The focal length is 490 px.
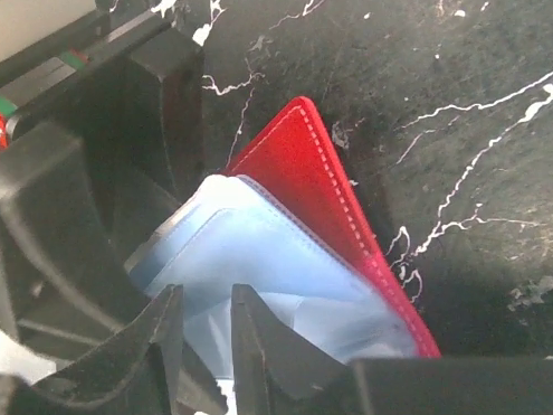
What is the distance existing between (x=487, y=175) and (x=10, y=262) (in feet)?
0.41

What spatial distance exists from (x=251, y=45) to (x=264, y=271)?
0.306ft

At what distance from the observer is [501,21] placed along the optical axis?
13.0 cm

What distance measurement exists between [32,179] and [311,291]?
8.4 cm

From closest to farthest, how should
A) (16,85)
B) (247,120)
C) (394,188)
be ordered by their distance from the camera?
(16,85)
(394,188)
(247,120)

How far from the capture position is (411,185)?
0.481ft

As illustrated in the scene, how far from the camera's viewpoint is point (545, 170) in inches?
4.87

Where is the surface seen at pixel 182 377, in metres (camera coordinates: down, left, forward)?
(0.056, 0.031, 0.154)

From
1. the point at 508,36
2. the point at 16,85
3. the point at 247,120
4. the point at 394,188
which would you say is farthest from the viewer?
the point at 247,120

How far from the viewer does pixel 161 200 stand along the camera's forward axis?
152 mm

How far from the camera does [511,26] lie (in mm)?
129

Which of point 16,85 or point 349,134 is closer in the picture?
point 16,85

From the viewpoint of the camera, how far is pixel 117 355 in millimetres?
89

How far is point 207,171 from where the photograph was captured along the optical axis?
21.4 cm

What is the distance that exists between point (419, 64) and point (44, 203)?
109mm

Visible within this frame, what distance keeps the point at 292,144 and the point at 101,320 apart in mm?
85

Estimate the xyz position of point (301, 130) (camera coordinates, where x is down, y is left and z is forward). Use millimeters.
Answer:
(-26, -8, 166)

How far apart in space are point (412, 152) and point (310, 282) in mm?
48

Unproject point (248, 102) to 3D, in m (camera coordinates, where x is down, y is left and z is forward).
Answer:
(-0.041, 0.012, 0.195)

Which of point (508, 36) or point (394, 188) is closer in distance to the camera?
point (508, 36)

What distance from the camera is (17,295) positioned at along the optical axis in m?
0.13

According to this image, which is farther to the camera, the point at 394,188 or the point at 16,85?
the point at 394,188

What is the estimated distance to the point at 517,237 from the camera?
0.13 metres
